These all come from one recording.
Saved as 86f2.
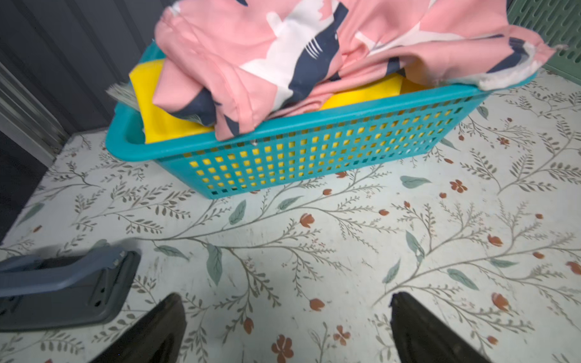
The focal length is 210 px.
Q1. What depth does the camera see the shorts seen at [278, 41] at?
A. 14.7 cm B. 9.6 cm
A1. A

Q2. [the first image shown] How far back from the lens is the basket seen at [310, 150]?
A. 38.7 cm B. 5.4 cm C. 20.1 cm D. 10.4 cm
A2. C

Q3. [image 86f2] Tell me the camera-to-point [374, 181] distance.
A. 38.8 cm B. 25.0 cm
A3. B

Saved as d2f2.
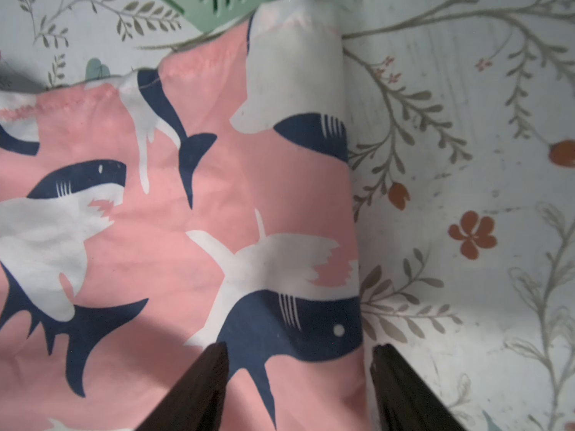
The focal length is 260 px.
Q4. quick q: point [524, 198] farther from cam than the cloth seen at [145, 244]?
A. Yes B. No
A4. B

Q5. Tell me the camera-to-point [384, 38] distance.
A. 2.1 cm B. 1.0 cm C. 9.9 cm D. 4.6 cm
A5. C

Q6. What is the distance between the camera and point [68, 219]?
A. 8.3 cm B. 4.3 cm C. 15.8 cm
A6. C

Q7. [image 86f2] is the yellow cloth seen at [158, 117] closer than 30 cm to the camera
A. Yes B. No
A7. A

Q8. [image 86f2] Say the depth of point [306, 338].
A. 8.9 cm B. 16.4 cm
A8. B

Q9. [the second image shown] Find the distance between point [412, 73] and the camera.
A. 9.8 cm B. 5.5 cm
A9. A

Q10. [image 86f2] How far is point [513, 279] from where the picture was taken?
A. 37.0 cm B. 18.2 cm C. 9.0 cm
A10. B

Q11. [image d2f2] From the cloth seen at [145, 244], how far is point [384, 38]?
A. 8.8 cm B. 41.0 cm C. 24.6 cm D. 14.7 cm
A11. D

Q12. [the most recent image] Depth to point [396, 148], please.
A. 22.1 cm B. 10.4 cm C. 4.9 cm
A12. B

